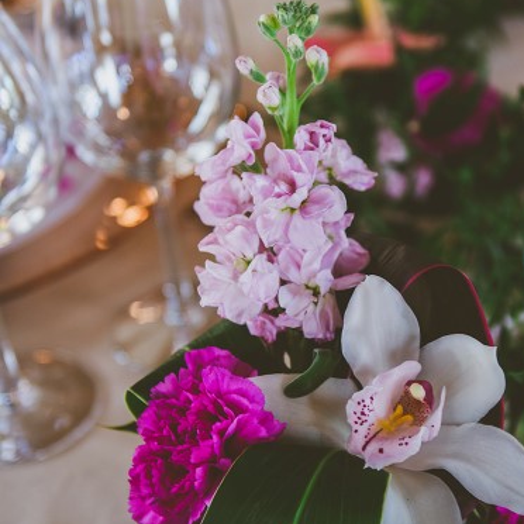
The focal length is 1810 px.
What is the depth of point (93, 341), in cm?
84.5
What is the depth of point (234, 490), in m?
0.567
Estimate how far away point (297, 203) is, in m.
0.579
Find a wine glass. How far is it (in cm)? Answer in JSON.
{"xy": [138, 72], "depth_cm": 81.2}
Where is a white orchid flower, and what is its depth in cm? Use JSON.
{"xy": [416, 435], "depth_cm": 57.0}
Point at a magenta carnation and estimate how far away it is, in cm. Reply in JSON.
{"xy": [193, 444], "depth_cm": 58.1}
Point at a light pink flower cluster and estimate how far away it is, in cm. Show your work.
Location: (281, 230)
Edge pixels: (272, 340), (300, 128)
Size in pixels = √((300 − 272)² + (340 − 128)²) = 214 px
Actual size ≈ 7.0 cm
Depth = focal length × actual size ÷ size in pixels = 1810 × 7.0 ÷ 214 = 59.2 cm
